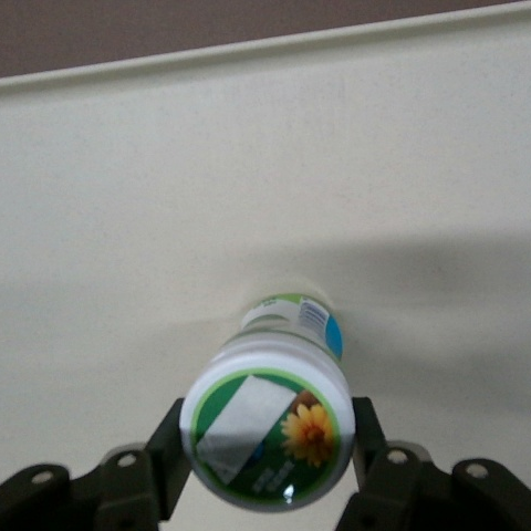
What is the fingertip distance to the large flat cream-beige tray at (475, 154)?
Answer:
approximately 0.140 m
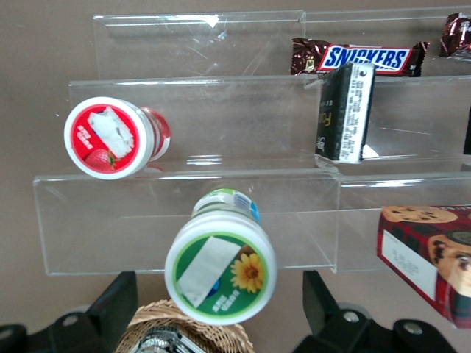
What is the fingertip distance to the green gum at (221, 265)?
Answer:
approximately 0.025 m
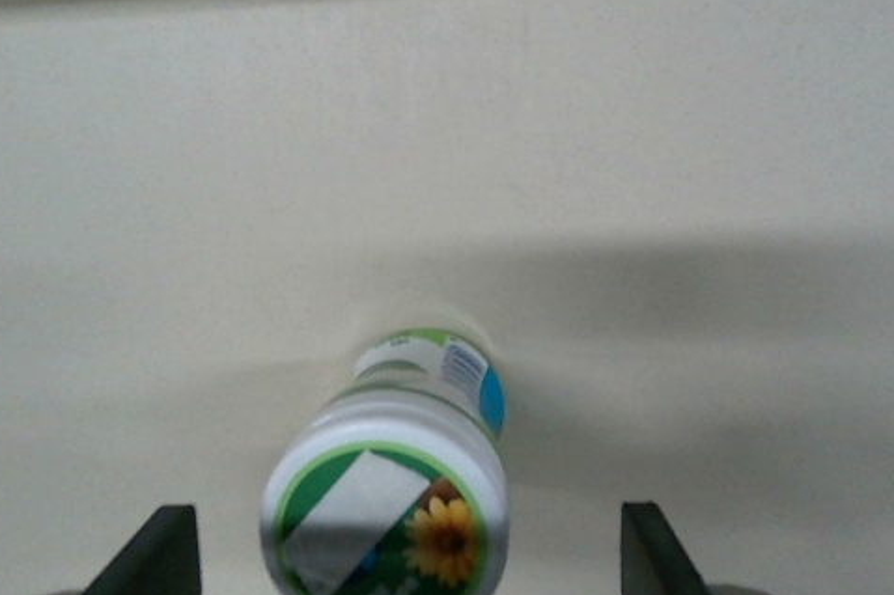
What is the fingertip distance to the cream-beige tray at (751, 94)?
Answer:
approximately 0.154 m
